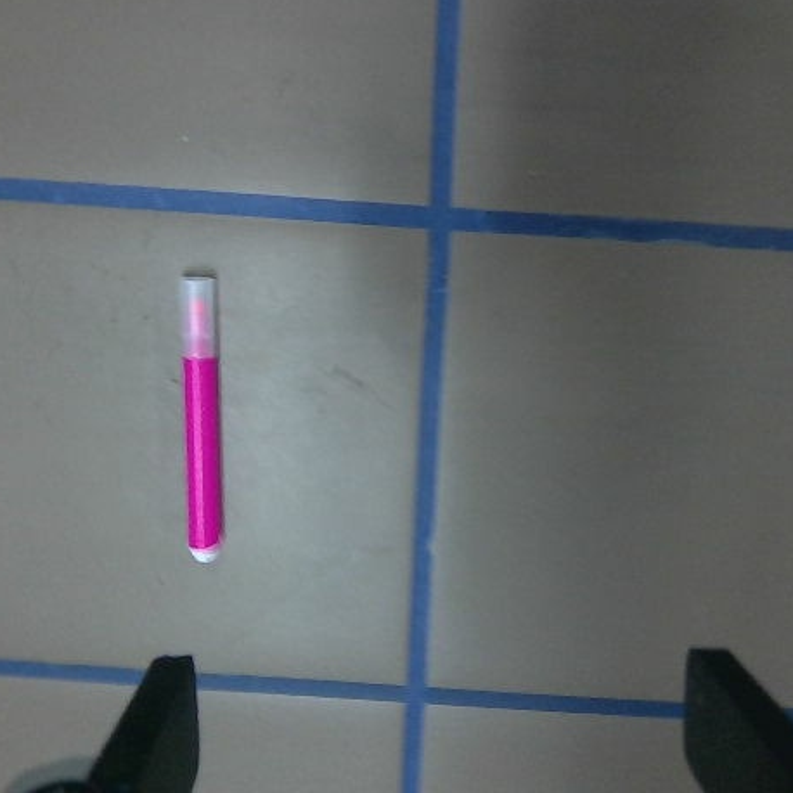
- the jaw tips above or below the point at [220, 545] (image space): below
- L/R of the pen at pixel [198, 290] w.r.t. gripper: left
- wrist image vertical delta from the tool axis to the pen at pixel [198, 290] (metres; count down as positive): -0.075
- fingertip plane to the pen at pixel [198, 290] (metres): 0.214
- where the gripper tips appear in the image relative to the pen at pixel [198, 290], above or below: below
